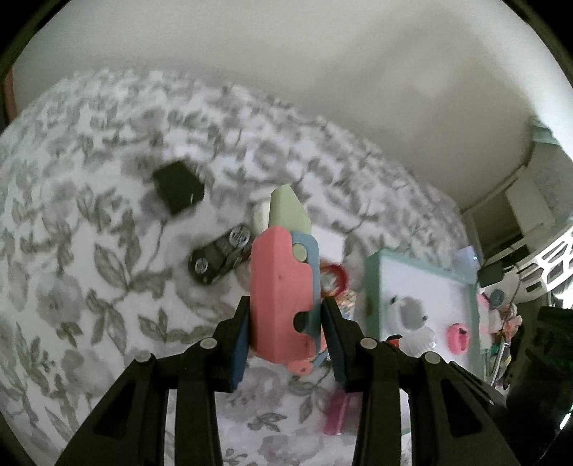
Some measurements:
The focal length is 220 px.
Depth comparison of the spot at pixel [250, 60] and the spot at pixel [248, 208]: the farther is the spot at pixel [250, 60].
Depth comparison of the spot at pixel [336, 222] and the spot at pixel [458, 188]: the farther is the spot at pixel [458, 188].
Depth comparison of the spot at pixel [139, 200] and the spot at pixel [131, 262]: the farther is the spot at pixel [139, 200].
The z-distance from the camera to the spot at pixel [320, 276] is 20 centimeters.
